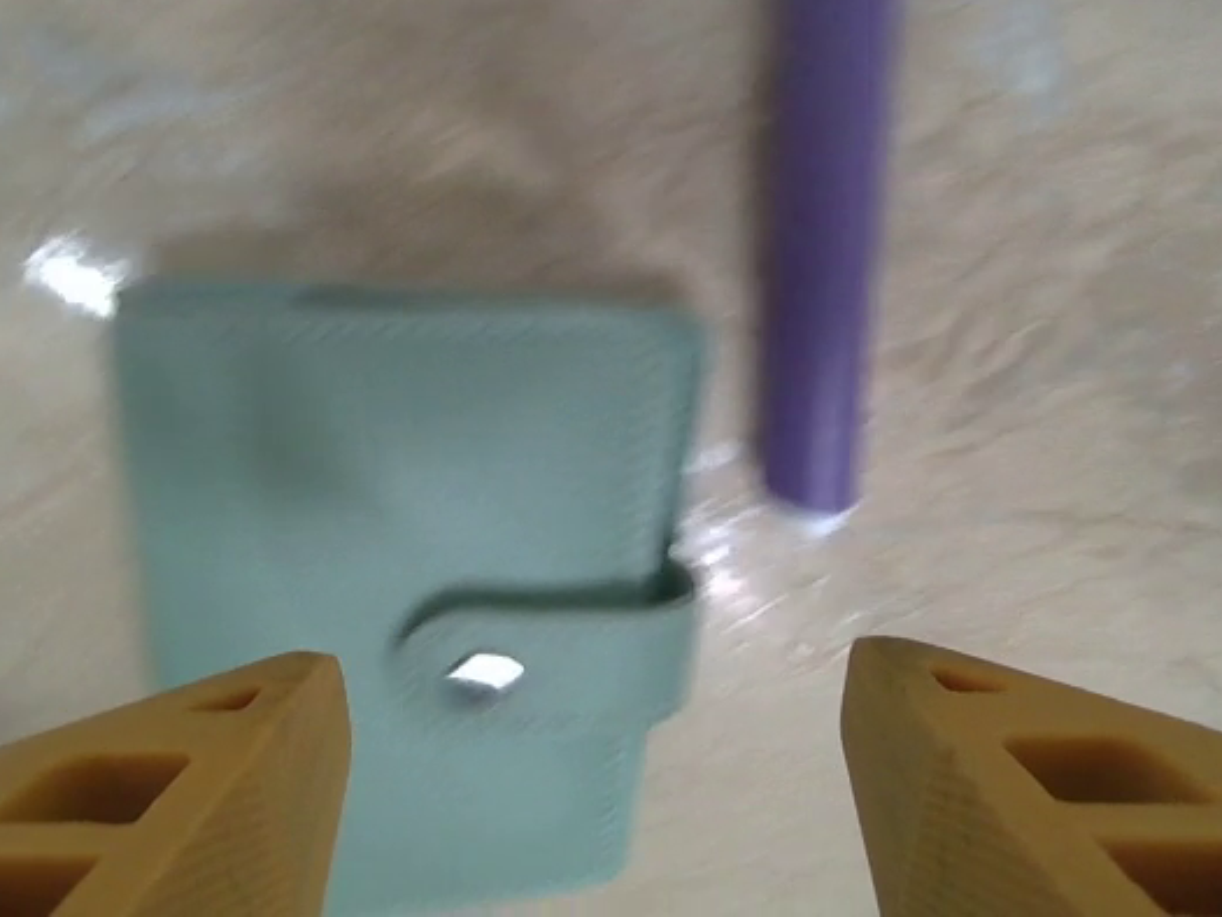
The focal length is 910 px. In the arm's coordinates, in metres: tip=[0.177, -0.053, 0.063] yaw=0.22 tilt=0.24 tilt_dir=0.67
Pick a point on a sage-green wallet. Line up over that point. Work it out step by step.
Sage-green wallet: pixel (403, 499)
Spot straight below the gripper: (535, 521)
Error right in the picture ≈ -0.018 m
Error up in the picture ≈ 0.004 m
Picture right, in the arm's axes = (cos(yaw), sin(yaw)) = (cos(0.22), sin(0.22)) = (0.976, 0.218)
Picture up, in the arm's axes = (-sin(yaw), cos(yaw)) = (-0.218, 0.976)
Move = error right × picture right + error up × picture up = -0.018 × (0.976, 0.218) + 0.004 × (-0.218, 0.976) = (-0.018, 0.000) m
Goal = tip + move = (0.177, -0.053) + (-0.018, 0.000) = (0.159, -0.053) m
Distance to move = √((-0.018)² + 0.000²) = 0.018 m
Already lined up (within 0.02 m)? 0.018 < 0.02, so yes
